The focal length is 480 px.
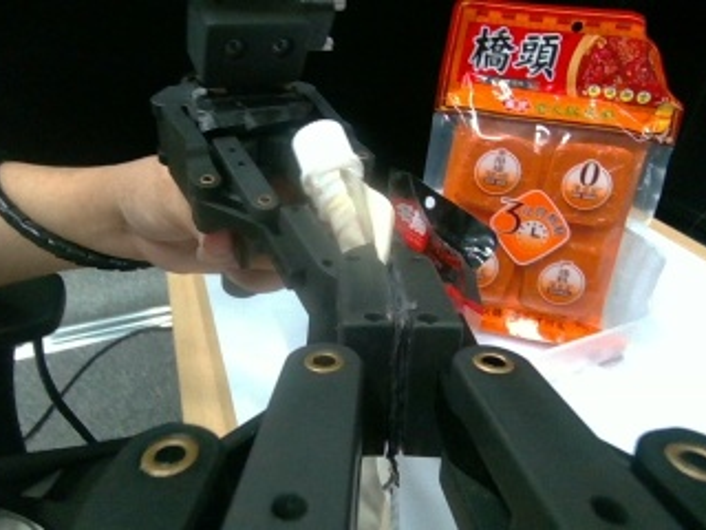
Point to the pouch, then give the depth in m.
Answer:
(429, 232), 0.324 m

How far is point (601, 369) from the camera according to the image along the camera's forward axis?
1.299 feet

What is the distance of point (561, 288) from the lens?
397 mm

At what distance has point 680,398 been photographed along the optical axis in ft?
1.224

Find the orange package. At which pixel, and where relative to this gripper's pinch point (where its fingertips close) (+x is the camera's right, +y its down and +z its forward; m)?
(550, 188), offset (0.152, -0.067, 0.274)

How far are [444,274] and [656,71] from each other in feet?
0.752

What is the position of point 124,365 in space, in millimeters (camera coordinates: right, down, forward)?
(-629, 276, 1289)

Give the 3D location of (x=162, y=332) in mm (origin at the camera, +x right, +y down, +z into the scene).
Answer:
(-568, 200, 1400)

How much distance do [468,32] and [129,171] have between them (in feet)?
0.906

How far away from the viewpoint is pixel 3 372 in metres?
0.426

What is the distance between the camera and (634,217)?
1.265 feet

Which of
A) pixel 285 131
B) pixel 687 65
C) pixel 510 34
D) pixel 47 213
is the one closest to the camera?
pixel 285 131

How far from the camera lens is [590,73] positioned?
373mm

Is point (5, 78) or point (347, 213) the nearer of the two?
point (347, 213)

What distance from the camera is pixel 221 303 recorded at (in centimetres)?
46.4

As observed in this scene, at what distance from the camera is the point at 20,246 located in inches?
12.16

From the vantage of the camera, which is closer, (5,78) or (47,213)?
(47,213)

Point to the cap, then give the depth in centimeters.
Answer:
(325,151), 16.7 centimeters

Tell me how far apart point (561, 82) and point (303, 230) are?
12.45 inches

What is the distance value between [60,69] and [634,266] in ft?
3.160
